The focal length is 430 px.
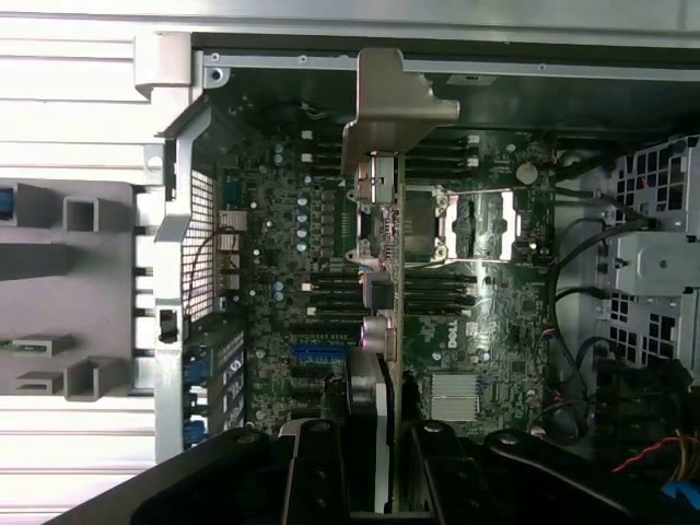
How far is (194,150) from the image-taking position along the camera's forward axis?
26.6 cm

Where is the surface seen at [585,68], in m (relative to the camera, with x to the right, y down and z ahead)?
(0.136, -0.115, 0.245)

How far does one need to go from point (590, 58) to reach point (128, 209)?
1.277 ft

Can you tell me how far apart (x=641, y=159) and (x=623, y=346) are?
0.169 m

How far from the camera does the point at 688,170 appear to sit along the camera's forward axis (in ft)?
1.057

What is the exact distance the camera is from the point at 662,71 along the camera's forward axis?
24.6cm

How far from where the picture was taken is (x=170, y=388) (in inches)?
9.87

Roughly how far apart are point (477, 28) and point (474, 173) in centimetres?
14.1

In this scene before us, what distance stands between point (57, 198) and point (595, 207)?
0.515 metres

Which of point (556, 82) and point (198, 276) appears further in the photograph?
point (198, 276)

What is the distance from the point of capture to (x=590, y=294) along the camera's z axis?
0.415m

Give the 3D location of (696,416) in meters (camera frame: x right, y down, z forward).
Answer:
(0.261, 0.112, 0.320)

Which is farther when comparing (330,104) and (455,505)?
(330,104)

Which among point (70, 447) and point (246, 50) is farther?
point (70, 447)

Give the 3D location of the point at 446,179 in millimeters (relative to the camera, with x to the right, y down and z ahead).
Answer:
(89, -80, 394)

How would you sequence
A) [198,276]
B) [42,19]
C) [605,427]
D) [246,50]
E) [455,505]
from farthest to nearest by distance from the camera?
[42,19]
[605,427]
[198,276]
[246,50]
[455,505]

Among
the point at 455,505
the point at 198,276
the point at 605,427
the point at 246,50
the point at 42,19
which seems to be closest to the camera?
the point at 455,505

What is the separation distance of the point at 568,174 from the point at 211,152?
322mm

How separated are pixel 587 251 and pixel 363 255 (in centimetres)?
21.4

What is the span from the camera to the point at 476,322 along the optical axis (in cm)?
40.3

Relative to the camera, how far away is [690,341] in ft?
1.078

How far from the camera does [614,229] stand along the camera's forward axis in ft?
1.102

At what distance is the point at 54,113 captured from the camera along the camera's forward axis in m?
0.407
